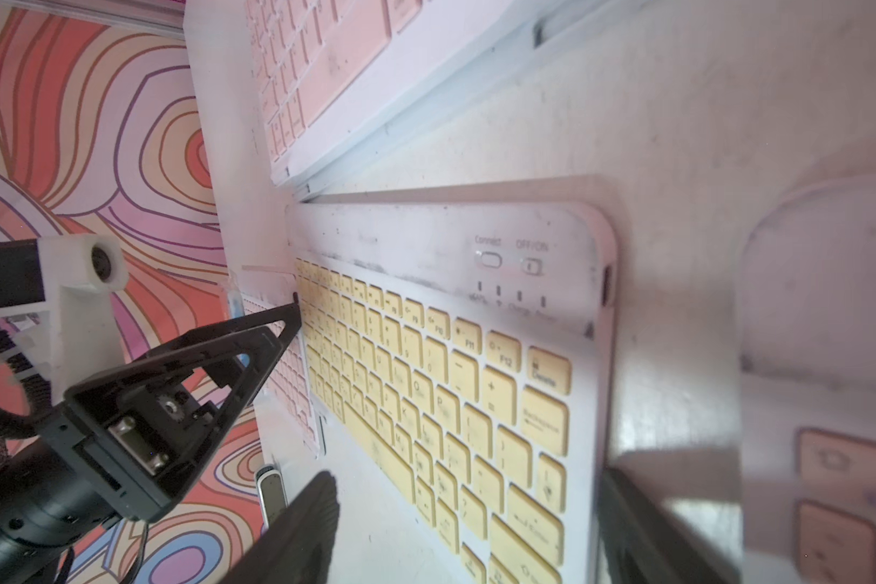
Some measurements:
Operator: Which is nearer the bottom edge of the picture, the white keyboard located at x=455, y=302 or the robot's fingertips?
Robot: the robot's fingertips
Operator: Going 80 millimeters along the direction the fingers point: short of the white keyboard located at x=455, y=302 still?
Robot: nope
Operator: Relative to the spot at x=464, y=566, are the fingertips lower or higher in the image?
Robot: higher
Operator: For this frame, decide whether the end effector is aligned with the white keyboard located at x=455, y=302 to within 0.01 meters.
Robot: nope
